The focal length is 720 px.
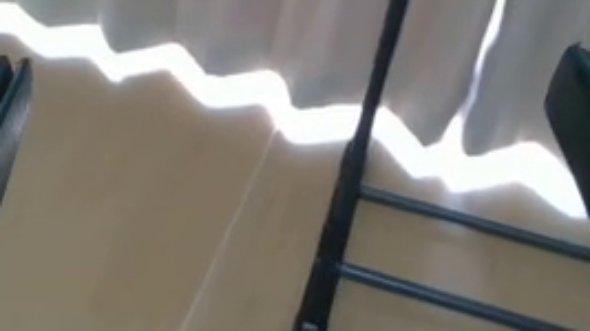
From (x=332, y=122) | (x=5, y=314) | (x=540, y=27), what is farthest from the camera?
(x=332, y=122)

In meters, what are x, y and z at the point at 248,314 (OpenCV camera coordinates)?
(-0.060, 0.183, 0.910)

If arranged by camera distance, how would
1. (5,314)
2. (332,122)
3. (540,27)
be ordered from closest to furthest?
(5,314) → (540,27) → (332,122)

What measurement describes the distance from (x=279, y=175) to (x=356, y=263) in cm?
18.6

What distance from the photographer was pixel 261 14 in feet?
3.76

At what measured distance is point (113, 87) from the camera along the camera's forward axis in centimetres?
118.1

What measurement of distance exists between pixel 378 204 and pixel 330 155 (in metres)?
0.11

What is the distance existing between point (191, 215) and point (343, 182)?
0.22 m

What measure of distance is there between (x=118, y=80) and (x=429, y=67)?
512 mm

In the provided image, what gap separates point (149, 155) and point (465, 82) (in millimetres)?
491

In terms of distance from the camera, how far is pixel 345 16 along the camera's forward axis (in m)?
1.08

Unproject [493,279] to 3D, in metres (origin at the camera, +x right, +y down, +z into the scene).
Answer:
(0.267, 0.152, 1.018)

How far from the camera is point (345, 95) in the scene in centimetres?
118.6

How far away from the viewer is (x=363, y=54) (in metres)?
1.14

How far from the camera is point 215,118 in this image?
3.825 ft

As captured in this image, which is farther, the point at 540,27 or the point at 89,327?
the point at 540,27

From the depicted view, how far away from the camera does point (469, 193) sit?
114.0cm

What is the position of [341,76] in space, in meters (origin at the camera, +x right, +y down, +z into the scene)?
(0.072, -0.146, 1.158)

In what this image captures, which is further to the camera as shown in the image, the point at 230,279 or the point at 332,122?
the point at 332,122

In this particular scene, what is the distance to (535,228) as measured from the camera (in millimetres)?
1104

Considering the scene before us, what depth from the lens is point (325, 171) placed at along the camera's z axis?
111.2 cm

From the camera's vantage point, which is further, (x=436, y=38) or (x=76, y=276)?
(x=436, y=38)

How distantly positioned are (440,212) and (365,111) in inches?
10.44
